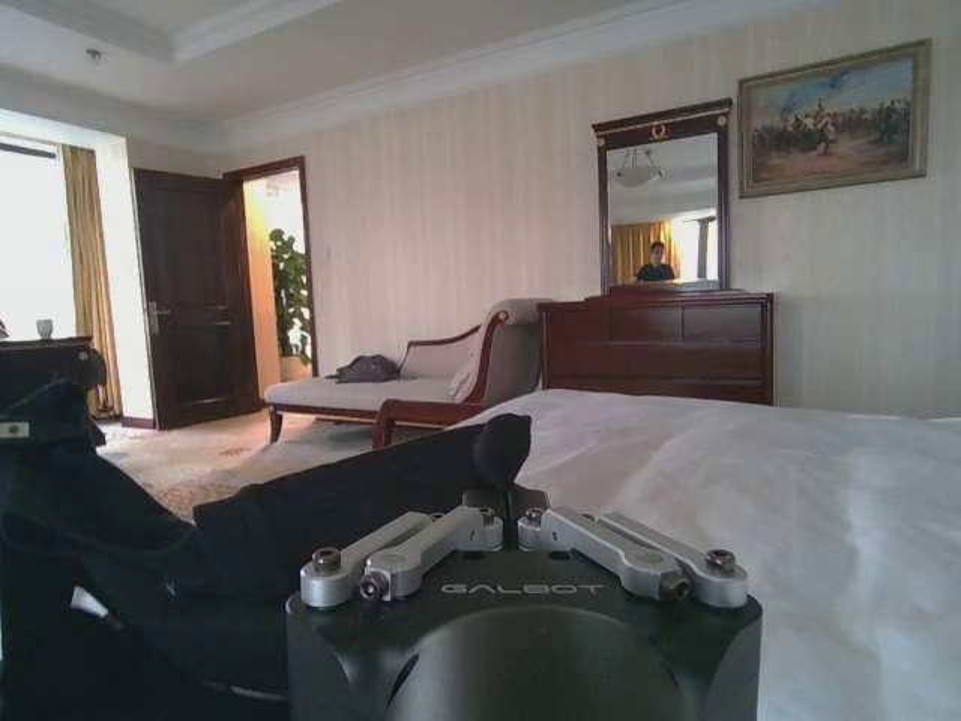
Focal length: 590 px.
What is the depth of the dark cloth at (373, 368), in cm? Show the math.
Actual span ≈ 44.5 cm
Edge pixels: (338, 368), (398, 368)
Span in pixels = 398 - 338 = 60 px
Depth = focal length · actual span / span in pixels = 590 · 44.5 / 60 = 437.6 cm
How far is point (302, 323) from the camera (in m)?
5.23
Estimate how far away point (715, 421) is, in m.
1.16
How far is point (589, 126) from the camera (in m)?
3.46
